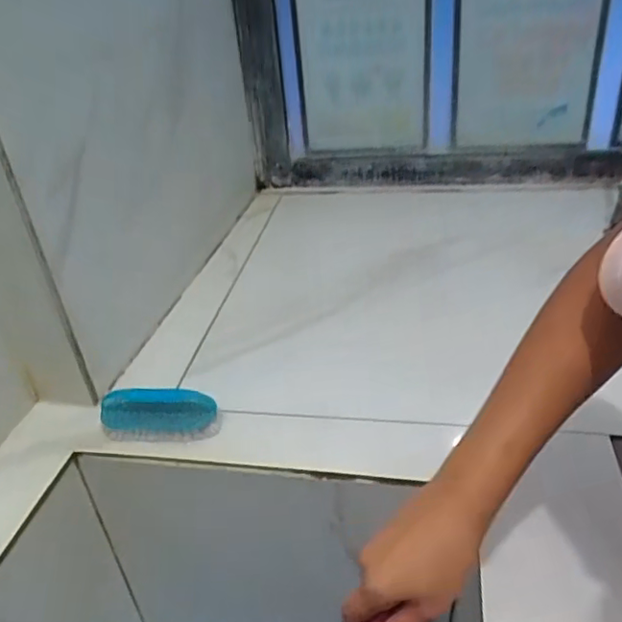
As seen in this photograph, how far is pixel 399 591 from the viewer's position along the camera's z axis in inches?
14.96

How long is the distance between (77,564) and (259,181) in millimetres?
747

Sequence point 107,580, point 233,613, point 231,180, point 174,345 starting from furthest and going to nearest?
point 231,180
point 174,345
point 233,613
point 107,580

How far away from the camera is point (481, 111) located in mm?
1175

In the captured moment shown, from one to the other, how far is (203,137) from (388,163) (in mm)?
357

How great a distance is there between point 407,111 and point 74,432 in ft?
2.766

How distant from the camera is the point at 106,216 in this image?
99.8 centimetres

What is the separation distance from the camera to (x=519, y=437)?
15.73 inches

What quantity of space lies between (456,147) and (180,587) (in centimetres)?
90.1

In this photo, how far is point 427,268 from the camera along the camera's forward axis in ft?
2.919

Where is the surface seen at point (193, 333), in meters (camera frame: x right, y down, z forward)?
(-0.174, 0.033, 0.870)

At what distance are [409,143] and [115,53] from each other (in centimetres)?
61.3

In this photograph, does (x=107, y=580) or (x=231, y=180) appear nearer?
(x=107, y=580)

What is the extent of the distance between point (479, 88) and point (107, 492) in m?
0.993

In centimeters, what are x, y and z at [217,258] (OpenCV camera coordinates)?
(-14.5, -8.1, 91.2)

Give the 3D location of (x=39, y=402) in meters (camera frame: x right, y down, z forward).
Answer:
(-0.311, 0.105, 0.674)

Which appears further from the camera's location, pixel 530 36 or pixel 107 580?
pixel 530 36

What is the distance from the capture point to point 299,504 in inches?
27.95

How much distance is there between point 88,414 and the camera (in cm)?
63.8

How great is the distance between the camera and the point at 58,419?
64.5 centimetres

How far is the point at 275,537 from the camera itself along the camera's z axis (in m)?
0.723

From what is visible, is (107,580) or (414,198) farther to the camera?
(414,198)

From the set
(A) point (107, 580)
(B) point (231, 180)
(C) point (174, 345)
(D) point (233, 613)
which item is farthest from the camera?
(B) point (231, 180)
